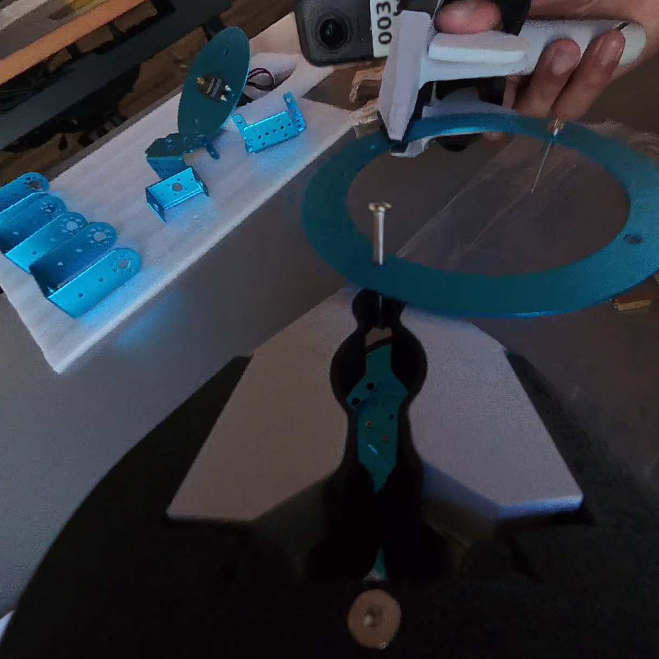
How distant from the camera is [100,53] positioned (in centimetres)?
106.4

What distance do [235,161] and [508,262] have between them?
0.898 ft

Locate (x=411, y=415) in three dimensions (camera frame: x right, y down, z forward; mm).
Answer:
(16, 16, 81)

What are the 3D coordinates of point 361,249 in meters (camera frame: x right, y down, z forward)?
(0.011, -0.024, 0.131)

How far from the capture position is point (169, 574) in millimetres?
62

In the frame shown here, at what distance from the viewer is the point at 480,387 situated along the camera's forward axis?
0.085 metres

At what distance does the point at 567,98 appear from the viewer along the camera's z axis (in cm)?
21.6

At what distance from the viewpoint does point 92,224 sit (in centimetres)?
37.5

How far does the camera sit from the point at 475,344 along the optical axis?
0.317ft

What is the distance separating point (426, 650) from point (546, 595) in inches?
0.62

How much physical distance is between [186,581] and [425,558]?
13.8 cm

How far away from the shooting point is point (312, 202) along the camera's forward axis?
0.490 ft

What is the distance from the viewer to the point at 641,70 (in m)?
0.289

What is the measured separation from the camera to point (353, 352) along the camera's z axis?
10.2 centimetres

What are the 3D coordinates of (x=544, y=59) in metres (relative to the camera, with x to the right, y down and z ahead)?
(0.108, -0.135, 0.200)
